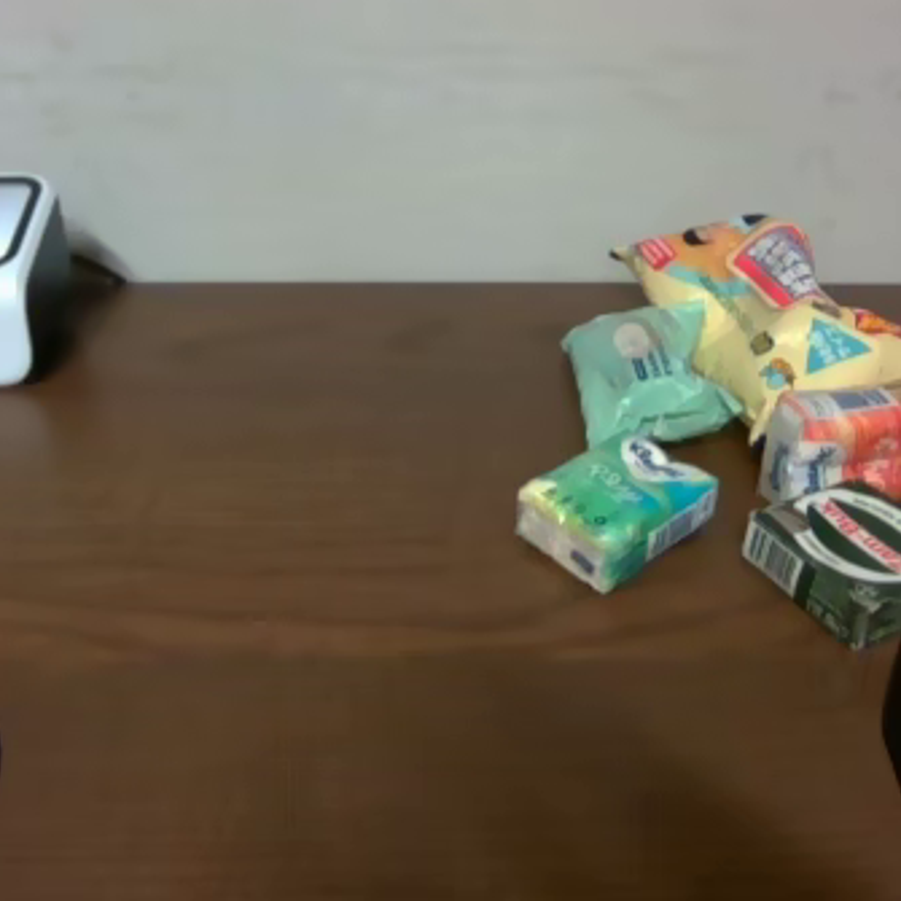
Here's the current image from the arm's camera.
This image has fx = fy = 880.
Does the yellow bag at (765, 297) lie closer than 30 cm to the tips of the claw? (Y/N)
N

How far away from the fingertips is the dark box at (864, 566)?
roughly 28.8 cm

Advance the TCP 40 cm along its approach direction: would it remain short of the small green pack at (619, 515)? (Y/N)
N

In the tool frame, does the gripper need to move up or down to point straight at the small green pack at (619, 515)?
down

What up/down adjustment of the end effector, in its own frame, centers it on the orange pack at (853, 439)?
down 9.3 cm

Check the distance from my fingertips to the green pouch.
roughly 37.2 cm

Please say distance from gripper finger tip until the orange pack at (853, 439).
roughly 33.3 cm

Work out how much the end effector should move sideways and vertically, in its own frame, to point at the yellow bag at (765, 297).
right 18.6 cm, down 6.9 cm

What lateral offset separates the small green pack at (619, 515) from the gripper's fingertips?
right 7.8 cm

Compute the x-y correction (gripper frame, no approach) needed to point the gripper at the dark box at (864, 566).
right 16.7 cm, down 11.8 cm

